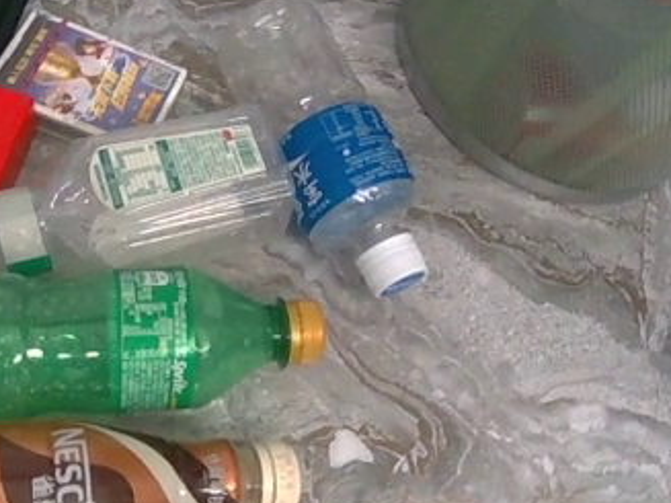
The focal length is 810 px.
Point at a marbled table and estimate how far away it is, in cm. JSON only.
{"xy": [536, 477], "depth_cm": 40.1}
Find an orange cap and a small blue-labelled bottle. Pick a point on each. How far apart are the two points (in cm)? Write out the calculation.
Orange cap: pixel (306, 333), depth ≈ 35.7 cm
Small blue-labelled bottle: pixel (347, 171), depth ≈ 38.0 cm
Gap in the image plane ≈ 7.6 cm
Depth gap = 38.0 − 35.7 = 2.3 cm
Distance = √(gap in the image plane² + depth gap²) = √(7.6² + 2.3²) = 7.9 cm
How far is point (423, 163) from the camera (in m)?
0.471
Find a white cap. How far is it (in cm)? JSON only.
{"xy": [392, 265], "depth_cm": 38.5}
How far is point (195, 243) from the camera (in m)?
0.370
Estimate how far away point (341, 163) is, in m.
0.381
